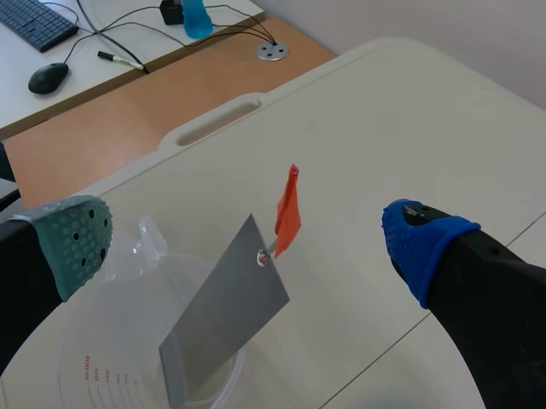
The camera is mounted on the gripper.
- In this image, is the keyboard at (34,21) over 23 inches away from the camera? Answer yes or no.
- Yes
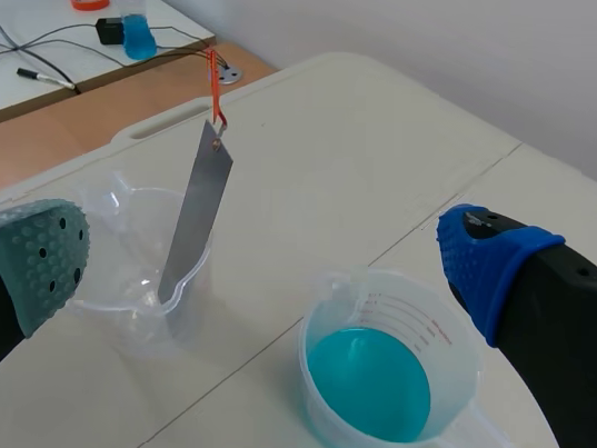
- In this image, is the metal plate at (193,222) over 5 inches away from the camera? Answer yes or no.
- Yes
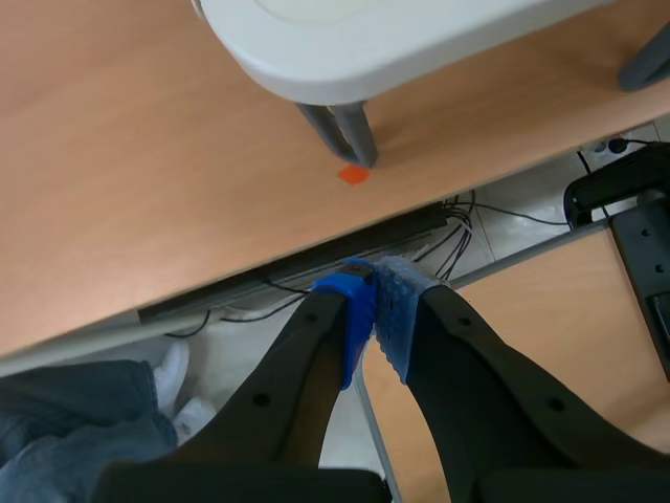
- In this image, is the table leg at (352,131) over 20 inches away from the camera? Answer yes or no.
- No
